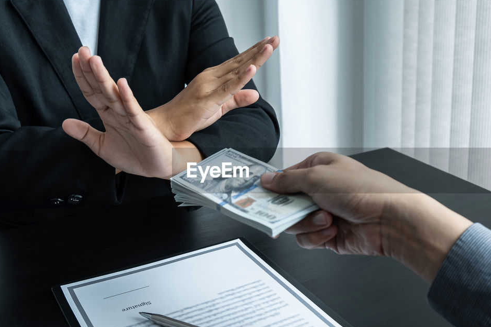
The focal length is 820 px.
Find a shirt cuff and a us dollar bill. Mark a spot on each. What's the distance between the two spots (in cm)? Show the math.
Shirt cuff: pixel (478, 281), depth ≈ 66.6 cm
Us dollar bill: pixel (239, 192), depth ≈ 82.2 cm
Offset in the image plane ≈ 21.1 cm
Depth offset = 82.2 - 66.6 = 15.6 cm
Total distance = √(offset in the image plane² + depth offset²) = √(21.1² + 15.6²) = 26.2 cm
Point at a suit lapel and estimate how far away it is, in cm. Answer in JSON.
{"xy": [52, 32], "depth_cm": 115.2}
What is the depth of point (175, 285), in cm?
80.7
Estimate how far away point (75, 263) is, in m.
0.864
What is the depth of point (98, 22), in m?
1.208
